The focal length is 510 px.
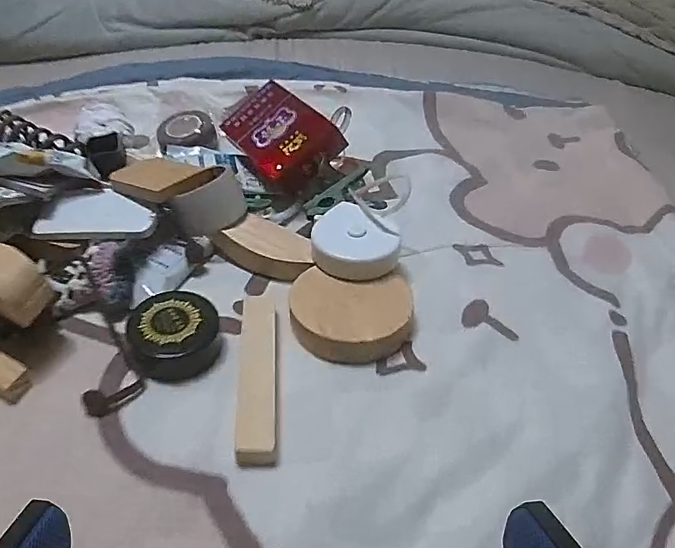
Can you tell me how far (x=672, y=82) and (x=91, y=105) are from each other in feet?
2.89

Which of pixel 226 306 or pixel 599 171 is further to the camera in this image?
pixel 599 171

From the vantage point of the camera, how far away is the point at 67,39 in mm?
647

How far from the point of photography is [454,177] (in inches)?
15.93

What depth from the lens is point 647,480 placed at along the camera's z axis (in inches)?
8.31

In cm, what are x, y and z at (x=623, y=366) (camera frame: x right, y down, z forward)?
(16.9, 4.7, 26.5)

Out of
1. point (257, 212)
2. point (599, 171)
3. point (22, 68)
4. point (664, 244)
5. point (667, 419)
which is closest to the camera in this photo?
point (667, 419)

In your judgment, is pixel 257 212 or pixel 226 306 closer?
pixel 226 306

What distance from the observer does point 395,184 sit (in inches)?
15.30

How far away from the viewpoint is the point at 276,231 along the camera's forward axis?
309 mm

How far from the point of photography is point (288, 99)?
356mm

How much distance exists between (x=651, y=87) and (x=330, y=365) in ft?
2.68

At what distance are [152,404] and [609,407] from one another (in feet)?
0.77

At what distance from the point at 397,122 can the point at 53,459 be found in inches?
15.11

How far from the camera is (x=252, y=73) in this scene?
19.58 inches

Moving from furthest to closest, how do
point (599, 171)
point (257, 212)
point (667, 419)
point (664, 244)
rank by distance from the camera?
point (599, 171)
point (664, 244)
point (257, 212)
point (667, 419)

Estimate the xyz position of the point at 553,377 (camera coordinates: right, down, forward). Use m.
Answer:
(0.117, 0.052, 0.256)

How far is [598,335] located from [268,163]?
0.23 meters

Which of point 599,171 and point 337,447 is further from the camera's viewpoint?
point 599,171

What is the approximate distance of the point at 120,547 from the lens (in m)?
0.17

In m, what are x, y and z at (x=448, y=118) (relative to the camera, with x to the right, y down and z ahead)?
(0.106, -0.149, 0.465)

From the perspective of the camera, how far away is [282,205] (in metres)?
0.33

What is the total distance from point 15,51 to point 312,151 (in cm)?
63.2
